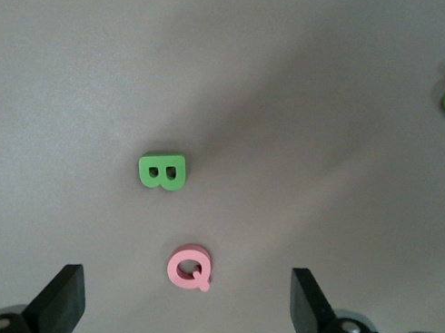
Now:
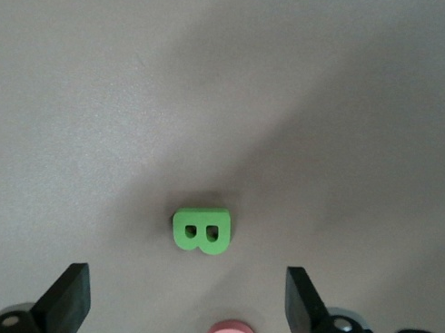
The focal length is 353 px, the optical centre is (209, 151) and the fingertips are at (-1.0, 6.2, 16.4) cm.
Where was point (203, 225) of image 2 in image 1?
[163, 167]
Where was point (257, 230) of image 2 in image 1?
[208, 169]
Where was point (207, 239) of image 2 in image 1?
[167, 178]
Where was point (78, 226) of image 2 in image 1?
[59, 173]
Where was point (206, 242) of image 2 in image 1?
[166, 180]
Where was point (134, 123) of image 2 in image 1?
[103, 85]
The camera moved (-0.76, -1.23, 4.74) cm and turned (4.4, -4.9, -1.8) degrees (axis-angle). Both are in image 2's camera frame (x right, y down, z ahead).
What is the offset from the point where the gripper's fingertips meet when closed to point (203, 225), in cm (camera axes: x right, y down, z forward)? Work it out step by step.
In image 1: (163, 167)
Lens distortion: small
Corrected for the turn = (163, 167) rotated by (-4.4, 4.9, 1.8) degrees = (192, 193)
Parallax in y = 193 − 225 = -32 px
Pixels from centre = 193 − 151 = 42 px
Depth = (focal length × move down − pixels from centre × move ahead) / parallax = (353 × (-1.23) − 42 × 4.74) / (-32) = (-434.19 − 199.08) / (-32) = -633.27 / (-32) = 19.8 cm
Right of the camera = (x − centre x) × depth / focal length = (203 − 209) × 19.8 / 353 = -0.3 cm
Down from the camera = (y − centre y) × depth / focal length = (225 − 151) × 19.8 / 353 = 4.2 cm
Offset = (right, down, depth) − fingertips = (-0.3, 4.2, 19.8) − (-1.0, 6.2, 16.4) = (0.7, -2.0, 3.4) cm
If I closed now, would that point be between the fingertips? no
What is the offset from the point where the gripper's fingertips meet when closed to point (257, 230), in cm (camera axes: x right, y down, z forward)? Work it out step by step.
In image 1: (208, 169)
Lens distortion: small
Corrected for the turn = (208, 169) rotated by (-4.4, 4.9, 1.8) degrees = (237, 197)
Parallax in y = 197 − 230 = -33 px
Pixels from centre = 197 − 151 = 46 px
Depth = (focal length × move down − pixels from centre × move ahead) / parallax = (353 × (-1.23) − 46 × 4.74) / (-33) = (-434.19 − 218.04) / (-33) = -652.23 / (-33) = 19.8 cm
Right of the camera = (x − centre x) × depth / focal length = (257 − 209) × 19.8 / 353 = 2.7 cm
Down from the camera = (y − centre y) × depth / focal length = (230 − 151) × 19.8 / 353 = 4.4 cm
Offset = (right, down, depth) − fingertips = (2.7, 4.4, 19.8) − (-1.0, 6.2, 16.4) = (3.7, -1.8, 3.4) cm
If I closed now, would that point be between the fingertips? no
